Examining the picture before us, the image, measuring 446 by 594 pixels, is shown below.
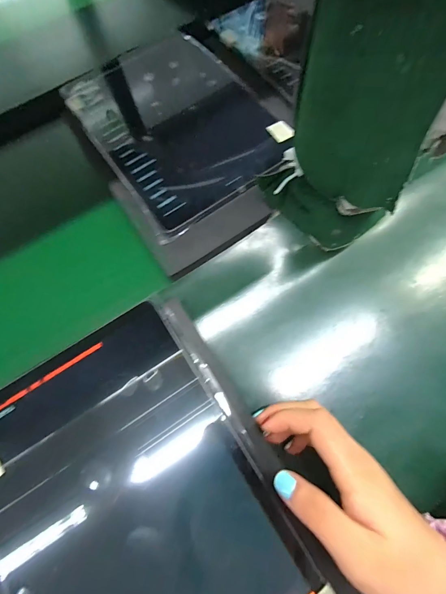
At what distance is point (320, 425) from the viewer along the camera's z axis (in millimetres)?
181

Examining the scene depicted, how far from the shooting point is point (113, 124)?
31.6cm

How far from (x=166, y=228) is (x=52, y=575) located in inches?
10.21

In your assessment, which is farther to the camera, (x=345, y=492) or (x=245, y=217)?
(x=245, y=217)

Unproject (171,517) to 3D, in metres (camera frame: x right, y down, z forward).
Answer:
(-0.038, 0.162, 0.212)

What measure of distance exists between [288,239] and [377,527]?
213mm

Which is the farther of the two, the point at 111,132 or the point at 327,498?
the point at 111,132

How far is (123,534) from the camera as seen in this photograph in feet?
0.667

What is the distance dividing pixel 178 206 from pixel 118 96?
0.561ft

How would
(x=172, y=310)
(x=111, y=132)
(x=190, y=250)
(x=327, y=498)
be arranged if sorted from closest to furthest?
(x=327, y=498) → (x=172, y=310) → (x=190, y=250) → (x=111, y=132)

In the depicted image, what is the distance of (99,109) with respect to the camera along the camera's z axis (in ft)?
1.061

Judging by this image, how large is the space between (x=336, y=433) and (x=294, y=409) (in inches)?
1.10

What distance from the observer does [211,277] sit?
0.274 m

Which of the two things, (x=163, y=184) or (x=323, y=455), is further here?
(x=163, y=184)

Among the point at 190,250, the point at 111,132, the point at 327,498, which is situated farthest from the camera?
the point at 111,132

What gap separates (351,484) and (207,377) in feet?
0.364

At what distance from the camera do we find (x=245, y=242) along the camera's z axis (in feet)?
0.905

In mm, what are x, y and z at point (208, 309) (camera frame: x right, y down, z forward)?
(-14, 12, 270)

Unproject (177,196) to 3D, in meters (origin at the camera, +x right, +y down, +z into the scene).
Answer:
(-0.043, -0.097, 0.278)

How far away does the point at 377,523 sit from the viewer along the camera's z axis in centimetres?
15.6

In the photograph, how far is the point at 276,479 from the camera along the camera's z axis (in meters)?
0.176

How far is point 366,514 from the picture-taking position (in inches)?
6.20

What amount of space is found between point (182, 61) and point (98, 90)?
0.103m
